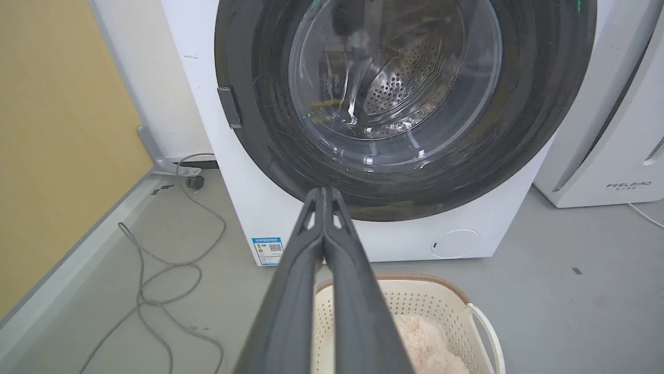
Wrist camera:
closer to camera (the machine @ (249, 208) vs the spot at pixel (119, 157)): The machine @ (249, 208)
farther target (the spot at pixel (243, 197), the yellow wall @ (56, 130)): The yellow wall @ (56, 130)
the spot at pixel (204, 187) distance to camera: 40.6 in
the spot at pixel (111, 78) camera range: 32.9 in
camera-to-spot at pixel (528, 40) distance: 11.8 in
